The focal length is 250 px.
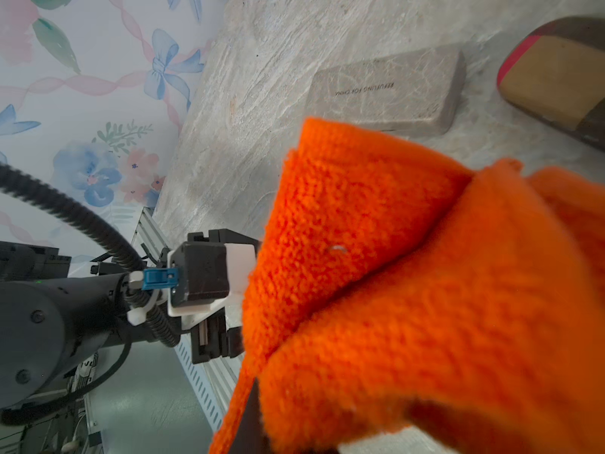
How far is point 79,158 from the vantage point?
1.816ft

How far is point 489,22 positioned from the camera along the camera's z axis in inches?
9.72

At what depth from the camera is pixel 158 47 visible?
0.59 meters

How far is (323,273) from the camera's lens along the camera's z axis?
7.2 centimetres

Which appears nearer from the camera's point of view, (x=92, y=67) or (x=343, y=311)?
(x=343, y=311)

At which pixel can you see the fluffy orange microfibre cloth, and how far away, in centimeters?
[430,294], 6.2 centimeters

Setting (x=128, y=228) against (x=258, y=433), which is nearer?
(x=258, y=433)

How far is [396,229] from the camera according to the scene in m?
0.07

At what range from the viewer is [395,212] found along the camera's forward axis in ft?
0.23

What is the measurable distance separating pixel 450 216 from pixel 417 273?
18 mm

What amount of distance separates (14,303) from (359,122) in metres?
0.30

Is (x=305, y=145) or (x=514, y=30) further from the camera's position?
(x=514, y=30)

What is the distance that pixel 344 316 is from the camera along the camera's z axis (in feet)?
0.22

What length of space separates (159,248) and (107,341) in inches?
17.06

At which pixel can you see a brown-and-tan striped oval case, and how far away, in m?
[575,82], 0.178 m

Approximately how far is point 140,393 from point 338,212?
67.6 centimetres

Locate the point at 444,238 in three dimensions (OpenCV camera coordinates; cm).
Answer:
(3.8, 0.3, 7.1)

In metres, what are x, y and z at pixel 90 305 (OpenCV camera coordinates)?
(-0.144, 0.050, 0.163)

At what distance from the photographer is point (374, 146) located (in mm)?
69
